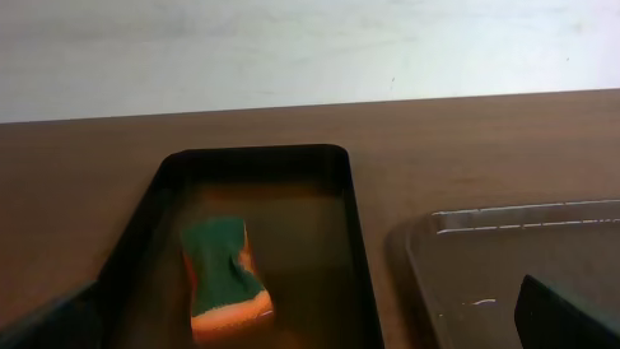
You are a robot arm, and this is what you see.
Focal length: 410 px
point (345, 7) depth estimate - 0.552 m
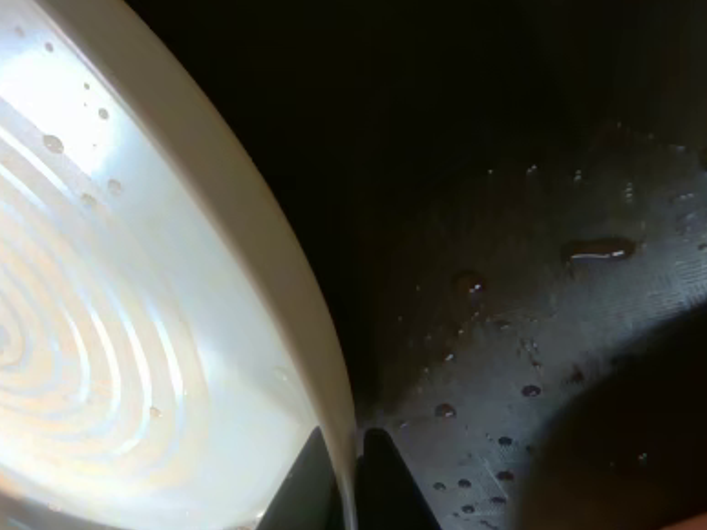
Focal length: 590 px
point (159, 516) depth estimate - 0.138 m
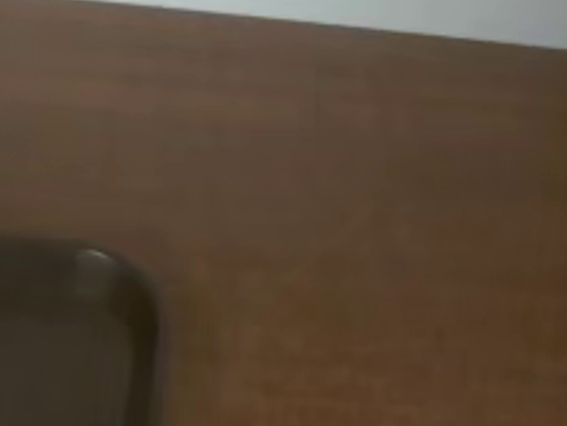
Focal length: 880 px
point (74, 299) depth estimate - 0.357 m
